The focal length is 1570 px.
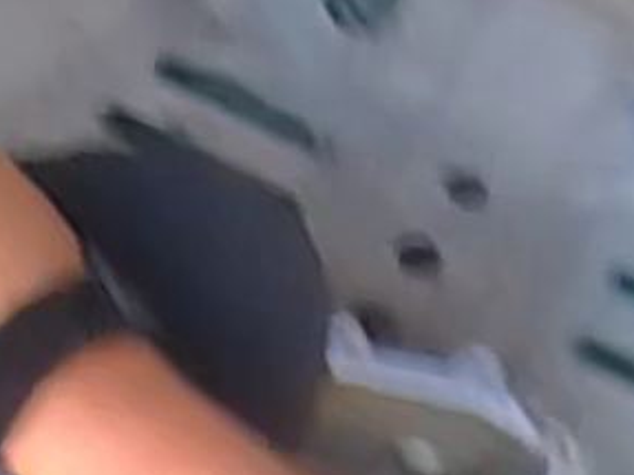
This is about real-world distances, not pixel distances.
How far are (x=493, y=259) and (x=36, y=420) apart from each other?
60.8cm

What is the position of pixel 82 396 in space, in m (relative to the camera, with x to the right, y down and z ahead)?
(-0.052, 0.036, 0.348)

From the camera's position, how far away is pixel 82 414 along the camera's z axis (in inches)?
13.66

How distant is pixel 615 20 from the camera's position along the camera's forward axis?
101.2 centimetres

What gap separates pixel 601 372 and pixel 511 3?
27.1 centimetres

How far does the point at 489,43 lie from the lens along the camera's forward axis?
1.018 meters

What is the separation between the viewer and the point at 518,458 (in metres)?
0.765

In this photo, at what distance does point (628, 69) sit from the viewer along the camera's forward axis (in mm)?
1006

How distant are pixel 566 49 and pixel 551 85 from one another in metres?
0.026

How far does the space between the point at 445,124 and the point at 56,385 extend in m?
0.677

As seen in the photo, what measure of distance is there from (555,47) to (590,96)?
39 mm

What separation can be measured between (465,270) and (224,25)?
252 mm

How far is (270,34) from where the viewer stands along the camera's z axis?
104.4cm

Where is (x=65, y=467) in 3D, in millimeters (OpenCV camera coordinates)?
(-56, 51, 346)

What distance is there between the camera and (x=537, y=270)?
3.062 ft

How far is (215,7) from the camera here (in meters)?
1.048

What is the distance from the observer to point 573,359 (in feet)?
2.863

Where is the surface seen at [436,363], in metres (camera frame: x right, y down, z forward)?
(0.055, 0.059, 0.737)
